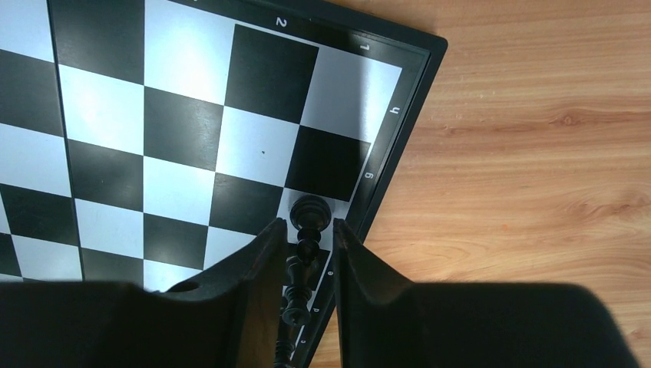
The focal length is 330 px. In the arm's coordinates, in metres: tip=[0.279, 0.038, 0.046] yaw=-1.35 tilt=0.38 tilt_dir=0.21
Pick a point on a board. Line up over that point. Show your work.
Board: pixel (195, 110)
Going straight down, the gripper lands at: (309, 218)
Error right in the image ~ -0.045 m
Error up in the image ~ 0.050 m
Image right, in the arm's axes = (cos(yaw), sin(yaw)) = (cos(-1.35), sin(-1.35)) = (0.219, -0.976)
Image up, in the arm's axes = (-sin(yaw), cos(yaw)) = (0.976, 0.219)
Move = error right * image right + error up * image up = -0.045 * (0.219, -0.976) + 0.050 * (0.976, 0.219) = (0.039, 0.055) m
Goal = tip + move = (0.279, 0.038) + (0.039, 0.055) = (0.318, 0.093) m
Length of the move = sqrt(0.039**2 + 0.055**2) = 0.067 m
Already lined up (within 0.02 m)? 0.067 >= 0.02, so no
